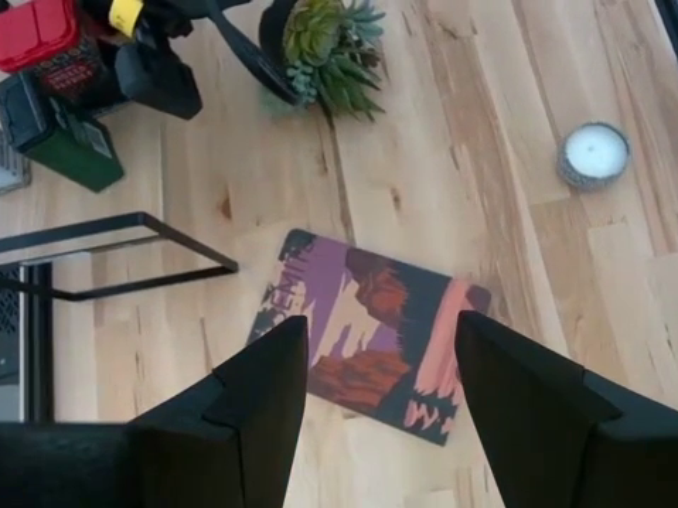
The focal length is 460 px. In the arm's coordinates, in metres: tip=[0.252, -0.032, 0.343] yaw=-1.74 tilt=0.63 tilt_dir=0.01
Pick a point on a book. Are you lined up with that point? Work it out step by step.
Book: at (374, 333)
Going straight down, the gripper lands at: (404, 375)
Gap right in the image ≈ -0.028 m
Gap up in the image ≈ 0.041 m
Image right, in the arm's axes = (cos(yaw), sin(yaw)) = (cos(-1.74), sin(-1.74)) = (-0.168, -0.986)
Image up, in the arm's axes = (-sin(yaw), cos(yaw)) = (0.986, -0.168)
Move = gap right × image right + gap up × image up = -0.028 × (-0.168, -0.986) + 0.041 × (0.986, -0.168) = (0.045, 0.021) m
New position = tip + move = (0.252, -0.032) + (0.045, 0.021) = (0.297, -0.011) m
Distance to move = √(0.045² + 0.021²) = 0.050 m
Lined up (within 0.02 m)? 0.050 ≥ 0.02, so no
